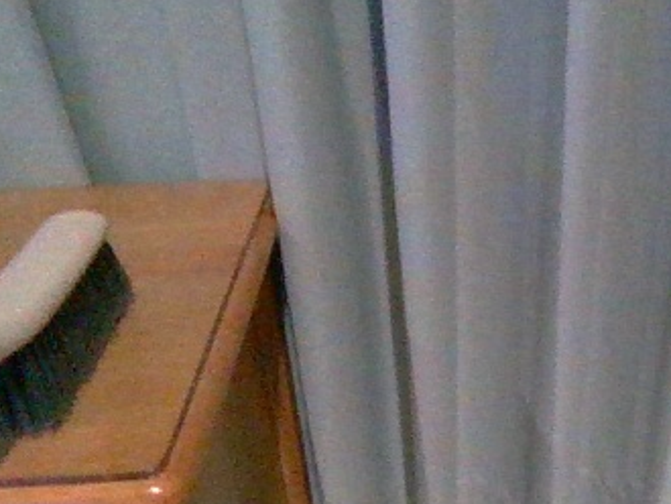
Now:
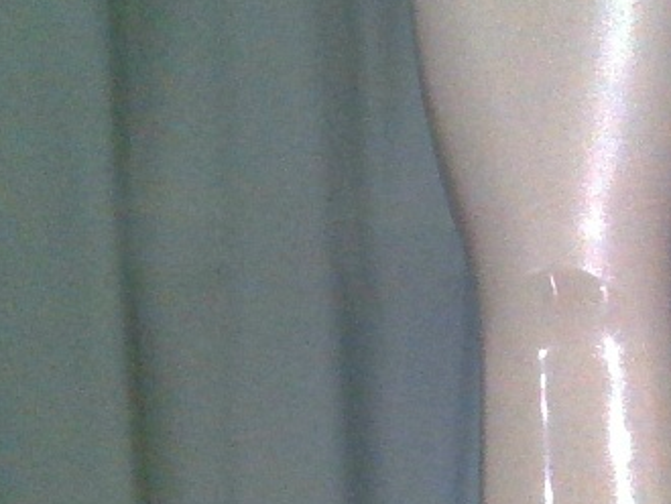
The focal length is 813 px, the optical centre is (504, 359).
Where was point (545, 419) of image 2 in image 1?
moved
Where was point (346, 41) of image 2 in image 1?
out of view
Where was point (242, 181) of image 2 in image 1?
out of view
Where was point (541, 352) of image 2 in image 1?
moved
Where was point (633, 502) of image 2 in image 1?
moved
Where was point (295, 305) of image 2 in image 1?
out of view
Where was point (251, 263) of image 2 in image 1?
out of view
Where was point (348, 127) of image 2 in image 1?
out of view
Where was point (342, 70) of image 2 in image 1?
out of view
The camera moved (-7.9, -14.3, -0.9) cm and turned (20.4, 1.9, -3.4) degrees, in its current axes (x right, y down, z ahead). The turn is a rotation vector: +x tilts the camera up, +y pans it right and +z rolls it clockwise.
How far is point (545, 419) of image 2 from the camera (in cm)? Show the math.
Match in image 1: it moved, so can't triangulate
Depth ≈ 8.4 cm
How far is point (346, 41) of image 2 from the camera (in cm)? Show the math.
Match in image 1: out of view, so can't triangulate
Depth ≈ 58.6 cm
